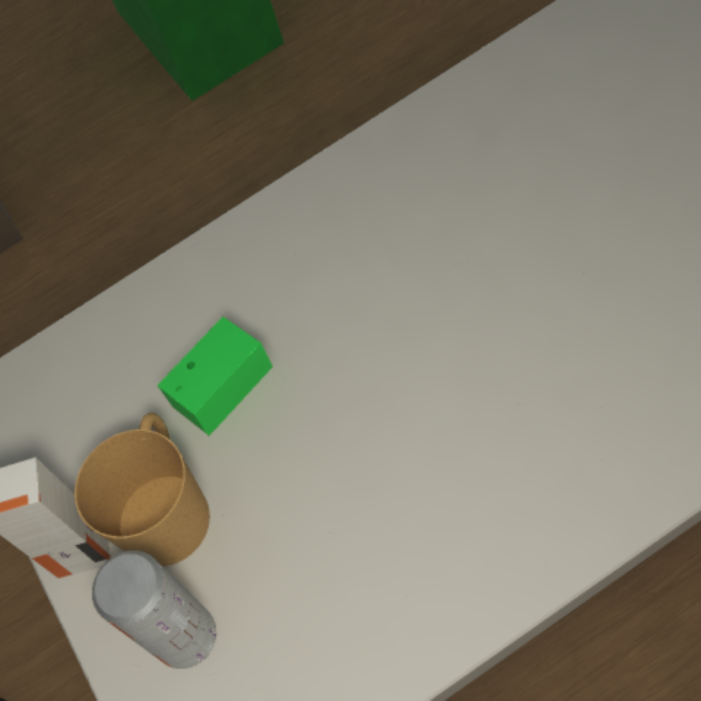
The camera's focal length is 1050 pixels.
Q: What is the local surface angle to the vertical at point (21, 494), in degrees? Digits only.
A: 90
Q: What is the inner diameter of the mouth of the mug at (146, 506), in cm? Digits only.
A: 8.9
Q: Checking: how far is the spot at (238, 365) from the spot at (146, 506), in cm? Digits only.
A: 14.3
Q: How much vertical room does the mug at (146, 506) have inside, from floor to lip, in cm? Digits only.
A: 7.9
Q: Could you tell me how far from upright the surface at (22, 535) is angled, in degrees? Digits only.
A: 0
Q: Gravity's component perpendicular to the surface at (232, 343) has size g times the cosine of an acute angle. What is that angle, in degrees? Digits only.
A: 0
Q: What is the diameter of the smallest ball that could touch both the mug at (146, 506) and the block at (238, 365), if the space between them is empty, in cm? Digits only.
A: 2.1
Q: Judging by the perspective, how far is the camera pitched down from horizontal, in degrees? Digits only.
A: 58
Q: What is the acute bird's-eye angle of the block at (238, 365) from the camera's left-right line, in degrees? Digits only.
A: 49
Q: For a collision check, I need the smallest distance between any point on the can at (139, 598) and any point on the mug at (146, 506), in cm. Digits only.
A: 2.9
